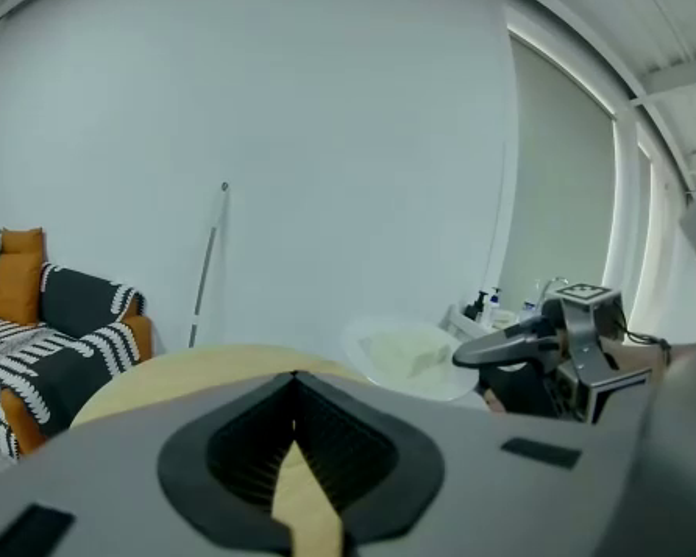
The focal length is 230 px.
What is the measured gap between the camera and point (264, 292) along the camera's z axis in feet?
2.84

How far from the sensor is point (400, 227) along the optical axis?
90.7 cm

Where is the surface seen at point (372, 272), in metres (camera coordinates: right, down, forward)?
(0.094, -0.024, 0.927)

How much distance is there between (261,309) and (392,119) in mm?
908

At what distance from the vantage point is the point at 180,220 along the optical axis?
740 millimetres

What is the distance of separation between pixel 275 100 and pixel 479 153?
867mm

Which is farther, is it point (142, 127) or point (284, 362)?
point (142, 127)

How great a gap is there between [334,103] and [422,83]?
1.280 ft

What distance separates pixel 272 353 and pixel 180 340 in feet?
2.01

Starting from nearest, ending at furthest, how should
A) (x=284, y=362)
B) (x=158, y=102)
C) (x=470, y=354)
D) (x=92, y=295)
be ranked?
(x=470, y=354)
(x=284, y=362)
(x=158, y=102)
(x=92, y=295)

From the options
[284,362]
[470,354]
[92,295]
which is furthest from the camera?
[92,295]

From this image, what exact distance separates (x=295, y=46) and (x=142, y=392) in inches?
47.37

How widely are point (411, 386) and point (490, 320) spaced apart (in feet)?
2.79

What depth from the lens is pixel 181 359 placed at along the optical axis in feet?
1.39

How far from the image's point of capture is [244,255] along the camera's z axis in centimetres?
81.8

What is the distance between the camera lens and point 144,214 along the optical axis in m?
0.70

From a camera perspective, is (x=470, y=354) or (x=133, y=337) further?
(x=133, y=337)

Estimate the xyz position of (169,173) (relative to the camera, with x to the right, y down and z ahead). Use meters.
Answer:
(-0.677, -0.407, 0.687)

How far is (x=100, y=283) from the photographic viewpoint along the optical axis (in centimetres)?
68.7

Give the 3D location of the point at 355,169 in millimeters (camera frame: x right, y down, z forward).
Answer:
(36, -402, 826)

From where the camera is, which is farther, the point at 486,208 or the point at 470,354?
the point at 486,208

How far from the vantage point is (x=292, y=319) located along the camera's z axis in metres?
0.91

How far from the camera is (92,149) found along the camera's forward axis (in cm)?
56.3
